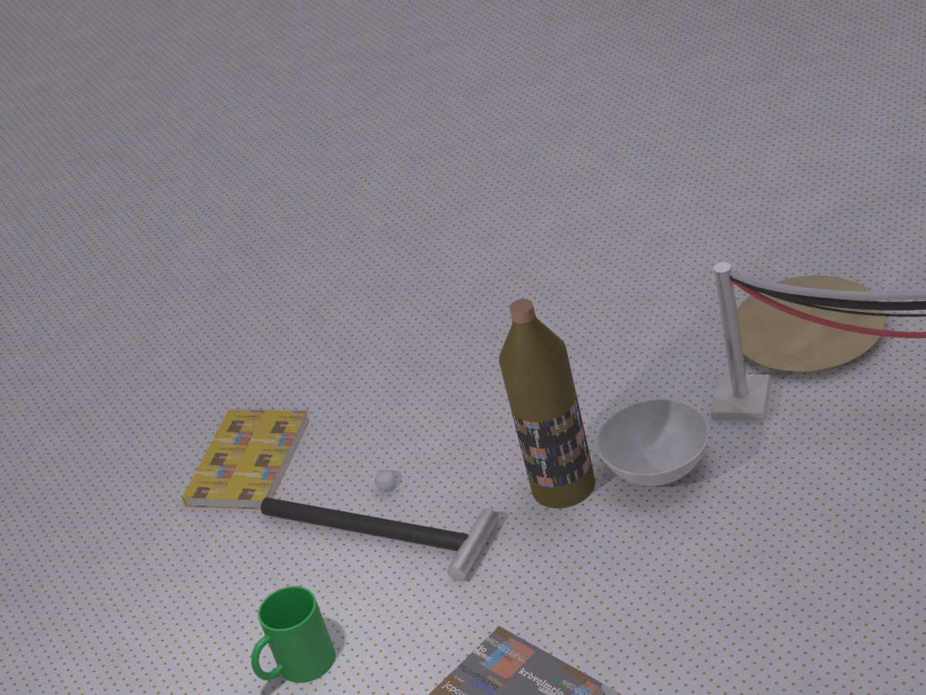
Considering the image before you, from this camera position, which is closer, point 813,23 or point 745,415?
point 745,415

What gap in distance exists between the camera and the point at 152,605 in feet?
7.815

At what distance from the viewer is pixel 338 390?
2664 mm

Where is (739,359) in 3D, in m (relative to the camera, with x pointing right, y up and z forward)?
(0.376, -0.016, 2.398)

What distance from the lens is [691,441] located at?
2389mm

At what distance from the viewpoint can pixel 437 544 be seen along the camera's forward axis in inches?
92.06

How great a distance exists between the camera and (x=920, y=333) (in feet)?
7.573

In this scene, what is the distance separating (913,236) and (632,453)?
0.604 metres

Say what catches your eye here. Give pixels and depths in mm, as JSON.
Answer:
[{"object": "bowl", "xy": [653, 441], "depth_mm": 2419}, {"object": "mug", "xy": [293, 636], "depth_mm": 2163}]

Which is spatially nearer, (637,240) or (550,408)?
(550,408)

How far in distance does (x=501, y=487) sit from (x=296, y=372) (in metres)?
0.458

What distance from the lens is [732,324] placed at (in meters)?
2.360

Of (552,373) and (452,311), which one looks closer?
(552,373)

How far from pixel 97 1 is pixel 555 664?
92.49 inches

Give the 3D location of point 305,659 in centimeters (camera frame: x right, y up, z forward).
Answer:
(-19.5, -38.7, 219.0)

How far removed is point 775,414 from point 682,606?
14.41 inches

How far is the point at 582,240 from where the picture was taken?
9.309 ft

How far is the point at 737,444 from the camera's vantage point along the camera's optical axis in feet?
7.841
